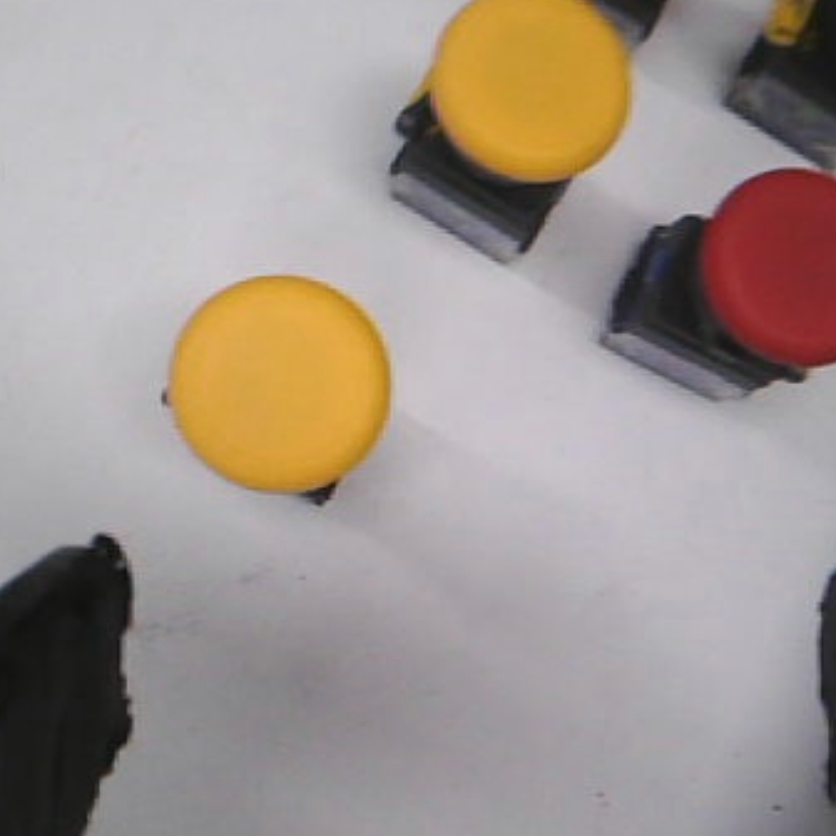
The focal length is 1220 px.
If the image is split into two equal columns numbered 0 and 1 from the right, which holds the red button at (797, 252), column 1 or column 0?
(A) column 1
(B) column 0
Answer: B
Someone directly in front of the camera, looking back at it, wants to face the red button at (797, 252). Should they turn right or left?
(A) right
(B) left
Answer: B
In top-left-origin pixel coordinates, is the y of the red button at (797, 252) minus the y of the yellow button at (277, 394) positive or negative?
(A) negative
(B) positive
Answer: A
